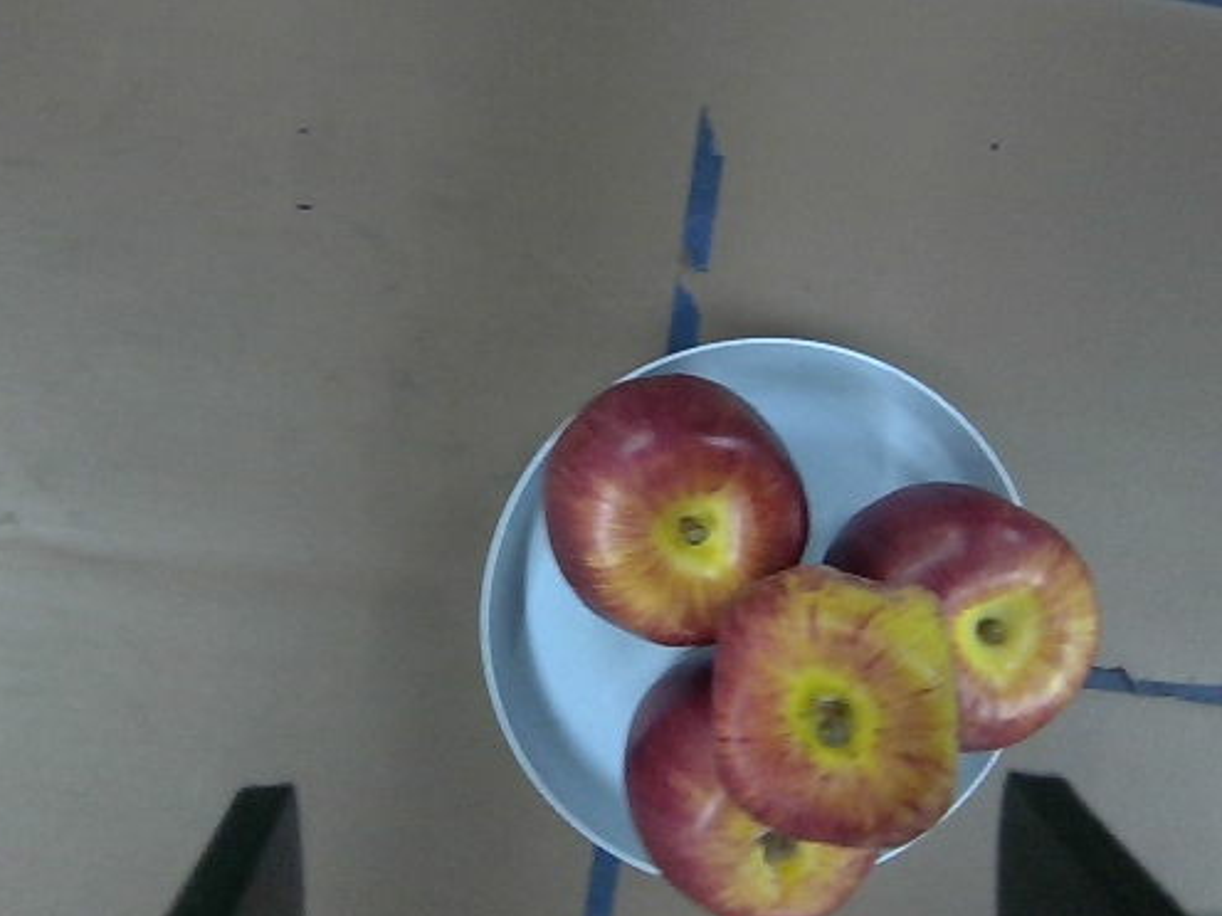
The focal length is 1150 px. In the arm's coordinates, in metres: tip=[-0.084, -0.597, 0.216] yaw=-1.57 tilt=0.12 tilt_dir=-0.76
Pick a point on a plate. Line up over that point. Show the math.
Plate: pixel (862, 428)
Going straight down, the gripper lands at: (550, 563)
Gap right in the picture ≈ 0.104 m
Gap up in the picture ≈ 0.041 m
Picture right, in the arm's axes = (cos(yaw), sin(yaw)) = (cos(-1.57), sin(-1.57)) = (0.001, -1.000)
Picture up, in the arm's axes = (-sin(yaw), cos(yaw)) = (1.000, 0.001)
Move = gap right × picture right + gap up × picture up = 0.104 × (0.001, -1.000) + 0.041 × (1.000, 0.001) = (0.041, -0.104) m
New position = tip + move = (-0.084, -0.597) + (0.041, -0.104) = (-0.043, -0.701) m
Length of the move = √(0.041² + (-0.104)²) = 0.112 m
Already lined up (within 0.02 m)? 0.112 ≥ 0.02, so no
